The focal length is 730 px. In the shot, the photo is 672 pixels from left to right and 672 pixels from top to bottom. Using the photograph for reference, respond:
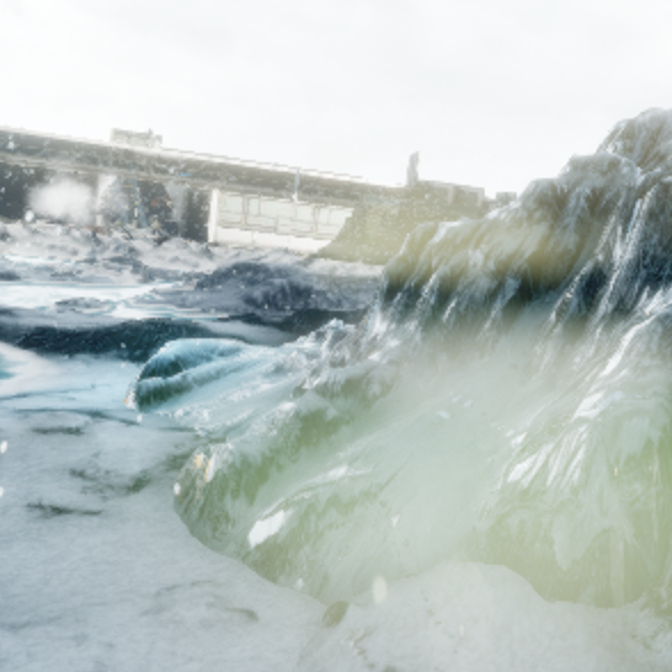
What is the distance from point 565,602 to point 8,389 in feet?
32.9

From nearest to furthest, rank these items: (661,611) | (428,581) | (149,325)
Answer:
(661,611)
(428,581)
(149,325)

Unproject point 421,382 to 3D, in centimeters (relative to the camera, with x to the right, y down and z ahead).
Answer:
(90, 46, 736)

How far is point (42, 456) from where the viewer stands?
8627 mm

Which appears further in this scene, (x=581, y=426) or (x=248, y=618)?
(x=248, y=618)

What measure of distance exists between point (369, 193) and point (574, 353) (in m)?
36.4

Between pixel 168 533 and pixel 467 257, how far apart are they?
13.6 feet

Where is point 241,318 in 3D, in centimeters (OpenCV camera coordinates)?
(-212, -45, 1837)

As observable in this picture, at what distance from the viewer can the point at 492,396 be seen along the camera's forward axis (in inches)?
265

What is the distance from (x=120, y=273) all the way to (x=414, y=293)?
846 inches

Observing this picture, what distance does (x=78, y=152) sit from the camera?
133 feet

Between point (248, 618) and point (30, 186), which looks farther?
point (30, 186)

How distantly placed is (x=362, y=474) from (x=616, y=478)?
2.33 meters

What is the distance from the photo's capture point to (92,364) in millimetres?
14049

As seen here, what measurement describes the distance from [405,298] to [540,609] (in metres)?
4.28

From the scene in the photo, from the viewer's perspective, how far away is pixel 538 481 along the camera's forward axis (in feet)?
17.0

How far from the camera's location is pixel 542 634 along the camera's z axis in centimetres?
458

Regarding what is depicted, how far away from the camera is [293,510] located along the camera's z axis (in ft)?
21.0

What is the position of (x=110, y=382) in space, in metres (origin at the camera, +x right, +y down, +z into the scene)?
(-3.54, 0.73, 12.99)

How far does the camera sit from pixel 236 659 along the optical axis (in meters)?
5.22

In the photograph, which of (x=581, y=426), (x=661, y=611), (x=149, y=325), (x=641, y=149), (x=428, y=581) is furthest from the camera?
(x=149, y=325)

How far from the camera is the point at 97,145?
136 feet

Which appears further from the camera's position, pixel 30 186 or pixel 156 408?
pixel 30 186
